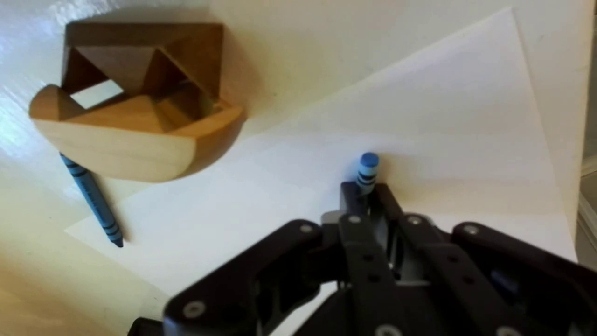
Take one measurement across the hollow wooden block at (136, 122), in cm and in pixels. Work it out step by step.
Physical span ≈ 5.7 cm
Opposite edges: (136, 180), (137, 23)
Span in pixels = √((137 − 136)² + (180 − 23)²) = 157 px
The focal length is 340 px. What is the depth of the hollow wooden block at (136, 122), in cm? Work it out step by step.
Distance = focal length × physical span / span in pixels = 340 × 5.7 / 157 = 12.3 cm
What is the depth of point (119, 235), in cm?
22.3
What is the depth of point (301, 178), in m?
0.172
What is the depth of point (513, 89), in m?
0.126
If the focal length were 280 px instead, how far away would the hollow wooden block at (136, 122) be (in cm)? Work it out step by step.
Distance = focal length × physical span / span in pixels = 280 × 5.7 / 157 = 10.2 cm
